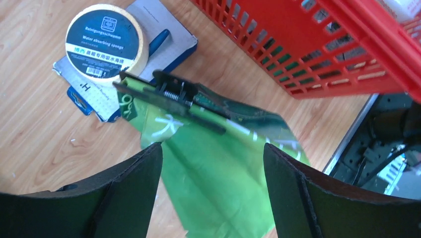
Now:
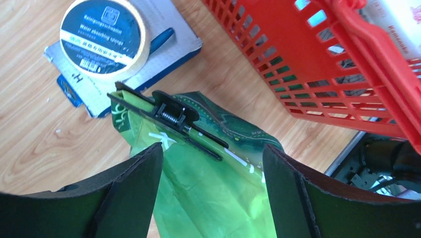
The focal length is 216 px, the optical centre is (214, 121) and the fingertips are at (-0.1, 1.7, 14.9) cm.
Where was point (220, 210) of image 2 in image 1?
[231, 184]
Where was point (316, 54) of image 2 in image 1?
[303, 26]
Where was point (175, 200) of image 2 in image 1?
[188, 178]
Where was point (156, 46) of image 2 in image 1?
[154, 48]
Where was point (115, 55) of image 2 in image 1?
[118, 59]
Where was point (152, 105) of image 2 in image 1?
[154, 87]
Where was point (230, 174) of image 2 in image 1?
[236, 147]
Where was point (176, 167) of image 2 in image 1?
[185, 149]
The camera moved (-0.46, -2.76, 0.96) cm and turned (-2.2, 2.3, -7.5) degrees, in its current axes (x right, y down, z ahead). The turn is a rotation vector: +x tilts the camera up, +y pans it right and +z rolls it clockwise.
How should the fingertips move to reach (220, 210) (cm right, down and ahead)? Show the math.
Same point in image 1: (231, 184)
Lens distortion: small
With the camera's turn undone = (231, 184) rotated by (2.2, -2.3, 7.5) degrees = (214, 176)
Disparity in y = 176 − 210 = -34 px
Pixels from centre = 176 − 121 = 55 px
Depth = (focal length × move down − pixels from centre × move ahead) / disparity = (216 × (-2.76) − 55 × 0.96) / (-34) = (-596.16 − 52.8) / (-34) = -648.96 / (-34) = 19.1 cm
Right of the camera = (x − centre x) × depth / focal length = (220 − 214) × 19.1 / 216 = 0.5 cm
Down from the camera = (y − centre y) × depth / focal length = (210 − 121) × 19.1 / 216 = 7.9 cm
Offset = (right, down, depth) − fingertips = (0.5, 7.9, 19.1) − (-0.1, 1.7, 14.9) = (0.6, 6.2, 4.2) cm
Would the fingertips close on that exact spot? no
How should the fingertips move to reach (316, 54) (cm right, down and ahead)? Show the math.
Same point in image 1: (303, 26)
Lens distortion: small
With the camera's turn undone = (303, 26) rotated by (2.2, -2.3, 7.5) degrees = (307, 30)
Disparity in y = 30 − 54 = -24 px
Pixels from centre = 30 − 121 = -91 px
Depth = (focal length × move down − pixels from centre × move ahead) / disparity = (216 × (-2.76) − (-91) × 0.96) / (-24) = (-596.16 − (-87.36)) / (-24) = -508.8 / (-24) = 21.2 cm
Right of the camera ≈ 10.2 cm
Down from the camera ≈ -6.6 cm
Offset = (right, down, depth) − fingertips = (10.2, -6.6, 21.2) − (-0.1, 1.7, 14.9) = (10.3, -8.3, 6.3) cm
Would the fingertips close on that exact spot? no
